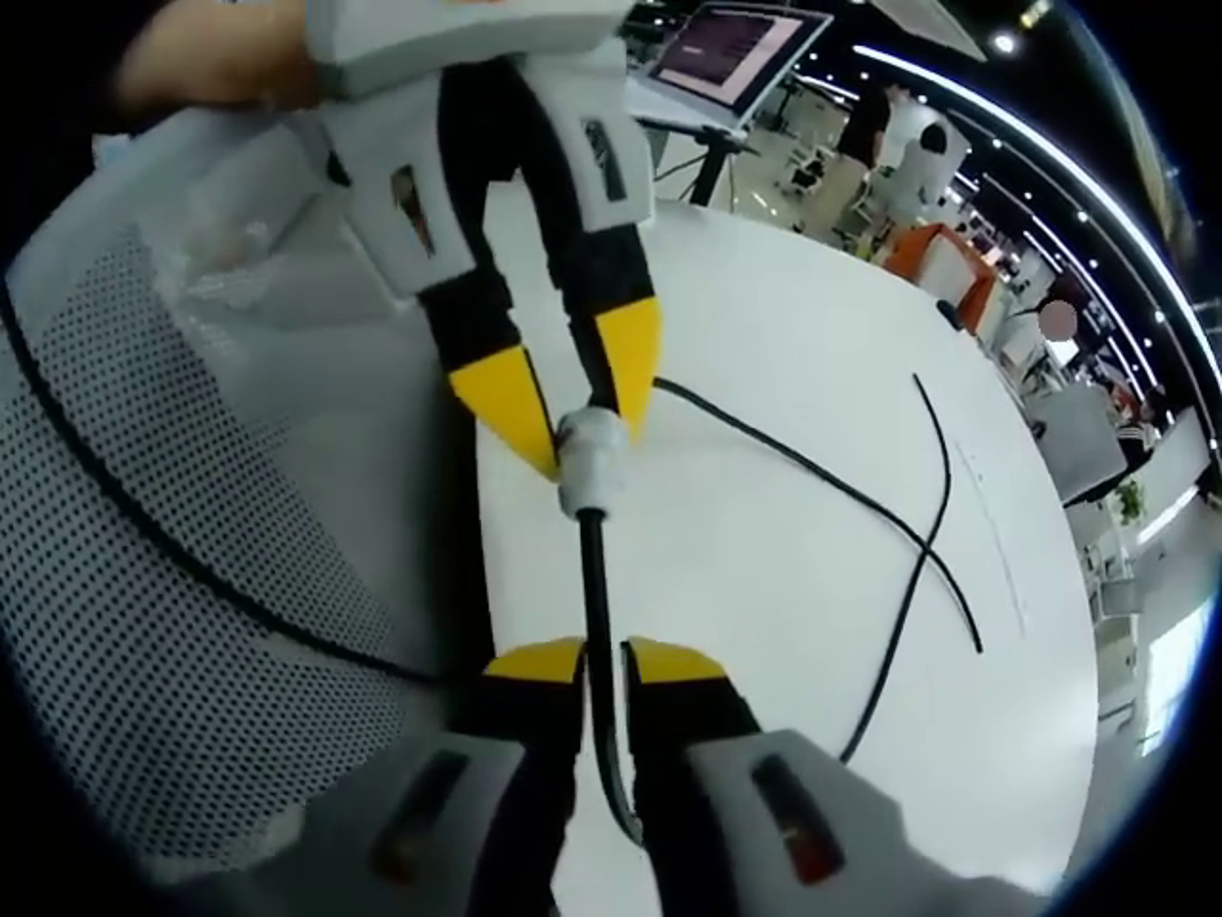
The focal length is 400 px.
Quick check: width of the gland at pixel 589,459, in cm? Just about 1.7 cm.
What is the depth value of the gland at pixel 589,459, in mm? Roughly 117 mm from the viewpoint.
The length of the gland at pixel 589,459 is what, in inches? 1.2 in or so.
